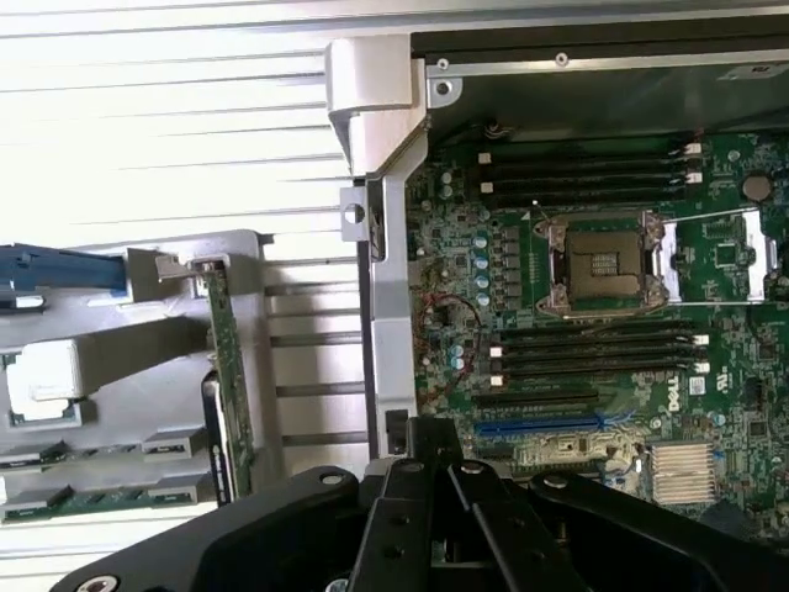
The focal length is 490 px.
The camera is 38.0 cm above the table.
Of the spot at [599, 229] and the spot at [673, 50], the spot at [673, 50] is higher.
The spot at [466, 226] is 2.2 cm above the table.
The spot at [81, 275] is 8.5 cm above the table.
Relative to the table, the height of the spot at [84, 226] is 0.0 cm.
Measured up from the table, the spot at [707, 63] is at 16.4 cm.
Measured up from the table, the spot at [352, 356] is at 0.0 cm.
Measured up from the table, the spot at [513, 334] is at 2.5 cm.
